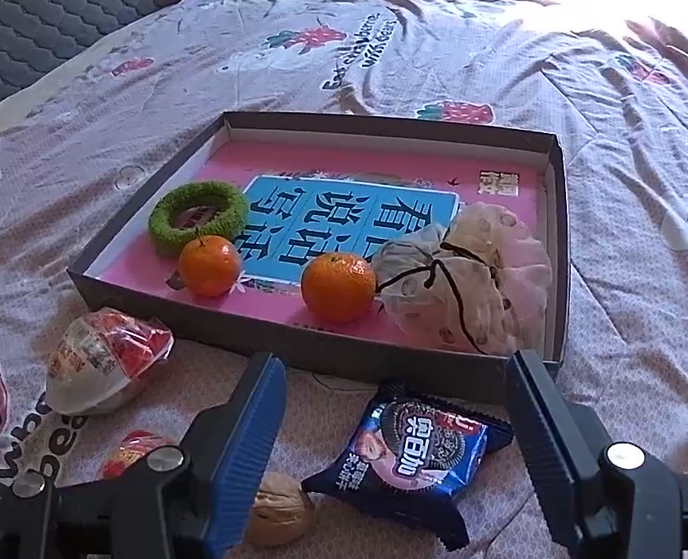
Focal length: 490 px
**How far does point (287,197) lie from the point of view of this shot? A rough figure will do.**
approximately 15 inches

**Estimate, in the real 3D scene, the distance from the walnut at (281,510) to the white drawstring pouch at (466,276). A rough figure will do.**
approximately 5 inches

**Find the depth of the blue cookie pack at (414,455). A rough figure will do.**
approximately 7 inches

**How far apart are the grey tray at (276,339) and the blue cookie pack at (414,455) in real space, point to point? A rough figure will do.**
approximately 4 inches

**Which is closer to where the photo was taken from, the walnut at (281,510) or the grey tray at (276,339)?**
the walnut

